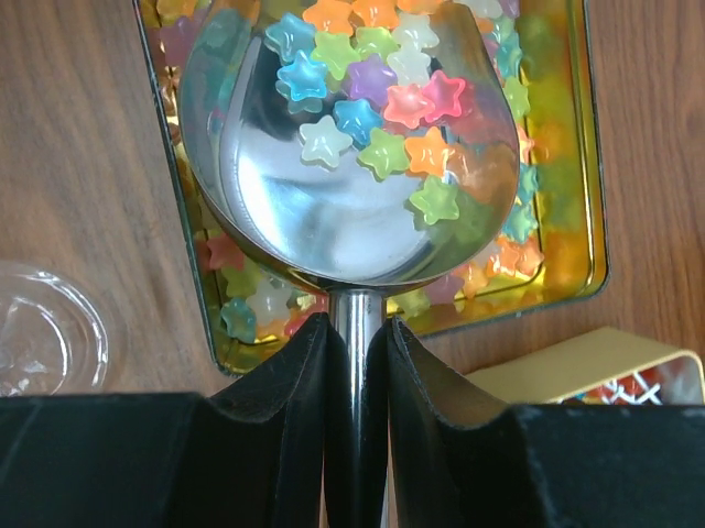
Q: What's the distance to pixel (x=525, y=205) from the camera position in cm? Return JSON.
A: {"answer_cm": 23.6}
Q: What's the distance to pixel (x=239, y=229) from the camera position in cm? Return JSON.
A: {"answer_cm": 13.3}
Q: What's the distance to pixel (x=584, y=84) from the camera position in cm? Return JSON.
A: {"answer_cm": 19.7}
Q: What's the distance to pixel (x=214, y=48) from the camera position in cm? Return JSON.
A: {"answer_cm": 14.9}
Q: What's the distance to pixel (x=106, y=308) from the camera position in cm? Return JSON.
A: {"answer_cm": 19.8}
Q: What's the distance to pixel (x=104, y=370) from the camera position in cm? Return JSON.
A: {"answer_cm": 20.1}
